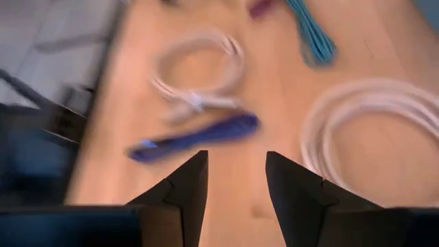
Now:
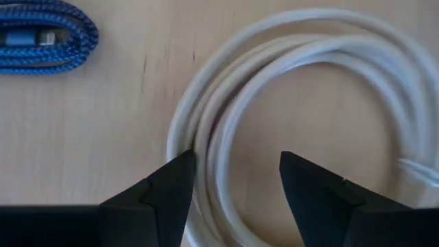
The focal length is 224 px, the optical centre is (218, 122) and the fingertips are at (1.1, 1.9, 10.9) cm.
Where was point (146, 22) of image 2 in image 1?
[275, 114]
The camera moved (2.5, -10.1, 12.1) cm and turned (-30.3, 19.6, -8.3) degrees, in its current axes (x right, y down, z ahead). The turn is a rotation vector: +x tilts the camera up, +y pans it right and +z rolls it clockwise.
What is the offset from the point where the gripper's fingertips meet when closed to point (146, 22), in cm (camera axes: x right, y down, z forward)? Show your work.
Match in image 1: (275, 114)
Lens distortion: small
Corrected for the turn = (275, 114) rotated by (30.3, -19.6, 8.3) degrees = (209, -14)
Shift in x = 209 - 146 = 63 px
Pixels from centre = 209 - 218 = -9 px
Depth = (focal length × move right - pixels from centre × move ahead) / shift = (224 × 2.5 - (-9) × 12.1) / 63 = (560 - (-108.9)) / 63 = 668.9 / 63 = 10.6 cm
Right of the camera = (x - centre x) × depth / focal length = (146 - 218) × 10.6 / 224 = -3.4 cm
Down from the camera = (y - centre y) × depth / focal length = (22 - 122) × 10.6 / 224 = -4.7 cm
From the fingertips = (right, down, depth) - fingertips = (-3.4, -4.7, 10.6) - (1.1, 1.9, 10.9) = (-4.5, -6.6, -0.3) cm
Between the fingers? no
